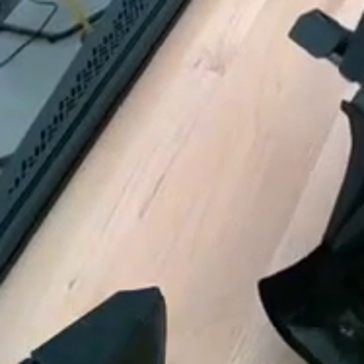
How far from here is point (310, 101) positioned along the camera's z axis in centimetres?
45.3

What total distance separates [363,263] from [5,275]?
22.8cm

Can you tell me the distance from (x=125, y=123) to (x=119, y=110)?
0.015 metres

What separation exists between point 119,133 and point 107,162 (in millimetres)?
27

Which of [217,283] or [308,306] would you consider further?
[217,283]

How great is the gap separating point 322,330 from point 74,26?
5.341ft

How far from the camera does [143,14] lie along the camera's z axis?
0.515 metres

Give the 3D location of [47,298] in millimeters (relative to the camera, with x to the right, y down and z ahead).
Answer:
(-84, 74, 404)

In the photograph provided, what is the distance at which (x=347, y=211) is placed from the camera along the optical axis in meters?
0.332

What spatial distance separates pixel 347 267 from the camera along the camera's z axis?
0.354 meters

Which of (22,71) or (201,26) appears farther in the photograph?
(22,71)

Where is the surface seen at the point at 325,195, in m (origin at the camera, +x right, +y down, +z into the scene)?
(0.094, 0.009, 0.407)

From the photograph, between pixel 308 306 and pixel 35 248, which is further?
pixel 35 248

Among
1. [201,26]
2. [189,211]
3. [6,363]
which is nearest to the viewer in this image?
[6,363]

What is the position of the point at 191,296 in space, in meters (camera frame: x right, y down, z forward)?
(0.006, 0.070, 0.386)

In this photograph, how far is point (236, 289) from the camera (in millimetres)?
383

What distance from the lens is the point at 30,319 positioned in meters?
0.398

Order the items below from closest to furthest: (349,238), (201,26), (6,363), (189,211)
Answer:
(349,238) < (6,363) < (189,211) < (201,26)

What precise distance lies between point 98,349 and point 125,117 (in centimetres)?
40.8

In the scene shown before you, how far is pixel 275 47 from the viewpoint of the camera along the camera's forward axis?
49.0cm

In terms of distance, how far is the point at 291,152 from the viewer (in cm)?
43.2

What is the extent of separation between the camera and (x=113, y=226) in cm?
42.5

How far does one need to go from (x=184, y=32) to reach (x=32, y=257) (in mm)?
222
